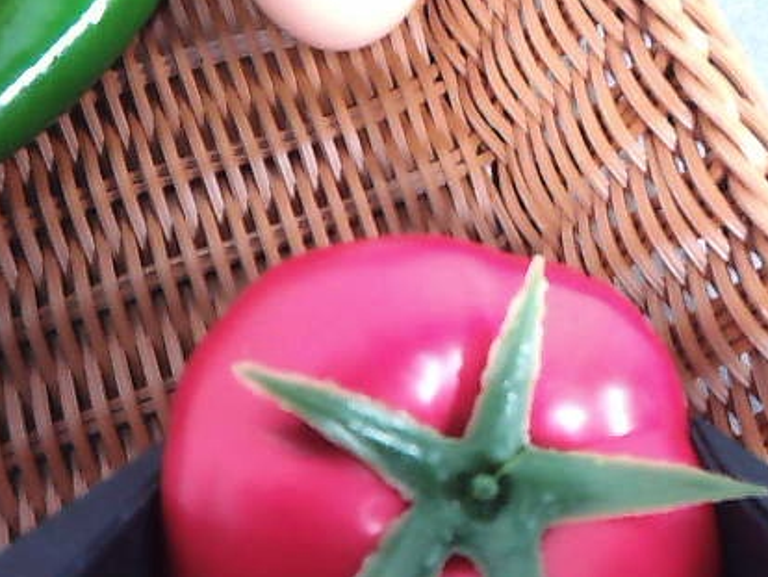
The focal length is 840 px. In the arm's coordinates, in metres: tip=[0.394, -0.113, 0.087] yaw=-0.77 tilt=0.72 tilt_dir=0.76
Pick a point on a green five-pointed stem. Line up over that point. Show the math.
Green five-pointed stem: at (486, 492)
Spot straight below the gripper: (451, 450)
Error right in the picture ≈ 0.002 m
Error up in the picture ≈ -0.008 m
Picture right, in the arm's axes = (cos(yaw), sin(yaw)) = (cos(-0.77), sin(-0.77)) = (0.718, -0.696)
Picture up, in the arm's axes = (-sin(yaw), cos(yaw)) = (0.696, 0.718)
Move = error right · picture right + error up · picture up = 0.002 · (0.718, -0.696) + (-0.008) · (0.696, 0.718) = (-0.004, -0.007) m
Goal = tip + move = (0.394, -0.113) + (-0.004, -0.007) = (0.390, -0.120) m
Length of the move = √((-0.004)² + (-0.007)²) = 0.008 m
Lined up before the move (within 0.02 m)? 0.008 < 0.02, so yes
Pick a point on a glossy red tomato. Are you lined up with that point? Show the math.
Glossy red tomato: at (275, 514)
Spot straight below the gripper: (451, 450)
Error right in the picture ≈ -0.021 m
Error up in the picture ≈ -0.010 m
Picture right, in the arm's axes = (cos(yaw), sin(yaw)) = (cos(-0.77), sin(-0.77)) = (0.718, -0.696)
Picture up, in the arm's axes = (-sin(yaw), cos(yaw)) = (0.696, 0.718)
Move = error right · picture right + error up · picture up = -0.021 · (0.718, -0.696) + (-0.010) · (0.696, 0.718) = (-0.022, 0.007) m
Goal = tip + move = (0.394, -0.113) + (-0.022, 0.007) = (0.372, -0.106) m
Length of the move = √((-0.022)² + 0.007²) = 0.023 m
Lined up (within 0.02 m)? 0.023 ≥ 0.02, so no
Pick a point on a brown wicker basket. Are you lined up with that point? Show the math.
Brown wicker basket: at (564, 106)
Spot straight below the gripper: (451, 450)
Error right in the picture ≈ 0.024 m
Error up in the picture ≈ 0.069 m
Picture right, in the arm's axes = (cos(yaw), sin(yaw)) = (cos(-0.77), sin(-0.77)) = (0.718, -0.696)
Picture up, in the arm's axes = (-sin(yaw), cos(yaw)) = (0.696, 0.718)
Move = error right · picture right + error up · picture up = 0.024 · (0.718, -0.696) + 0.069 · (0.696, 0.718) = (0.065, 0.033) m
Goal = tip + move = (0.394, -0.113) + (0.065, 0.033) = (0.459, -0.080) m
Length of the move = √(0.065² + 0.033²) = 0.073 m
Lined up (within 0.02 m)? 0.073 ≥ 0.02, so no
